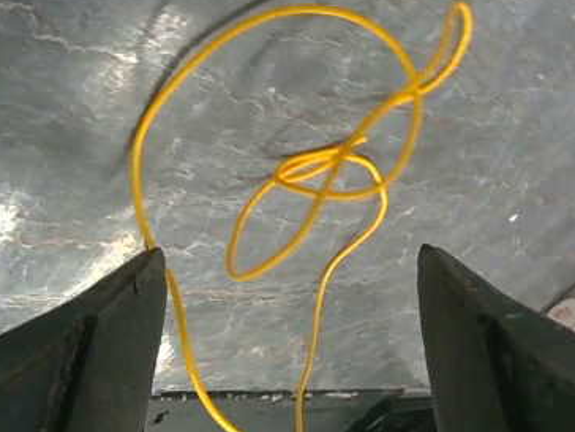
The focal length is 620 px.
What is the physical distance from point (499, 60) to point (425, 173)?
5.2cm

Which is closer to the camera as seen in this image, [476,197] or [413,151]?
[413,151]

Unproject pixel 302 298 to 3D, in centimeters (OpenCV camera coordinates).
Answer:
(0.6, 3.5, 26.6)

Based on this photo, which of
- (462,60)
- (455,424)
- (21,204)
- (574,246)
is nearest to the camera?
(455,424)

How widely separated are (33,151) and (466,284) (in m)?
0.097

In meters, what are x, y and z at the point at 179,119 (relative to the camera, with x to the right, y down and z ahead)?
(-0.027, -0.024, 0.154)

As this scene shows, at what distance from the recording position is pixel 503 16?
19.1 centimetres

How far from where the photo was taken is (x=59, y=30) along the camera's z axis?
4.75 inches

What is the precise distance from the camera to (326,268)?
0.257 metres

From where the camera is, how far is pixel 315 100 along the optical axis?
17.5cm

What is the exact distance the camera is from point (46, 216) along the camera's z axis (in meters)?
0.156

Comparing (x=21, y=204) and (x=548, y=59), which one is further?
(x=548, y=59)

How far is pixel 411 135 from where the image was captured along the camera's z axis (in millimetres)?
212

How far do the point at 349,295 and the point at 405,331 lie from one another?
9.9 cm

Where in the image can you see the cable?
(327, 168)

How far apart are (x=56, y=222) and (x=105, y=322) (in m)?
0.064

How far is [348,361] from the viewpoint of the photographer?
0.359m

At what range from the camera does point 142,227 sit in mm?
174
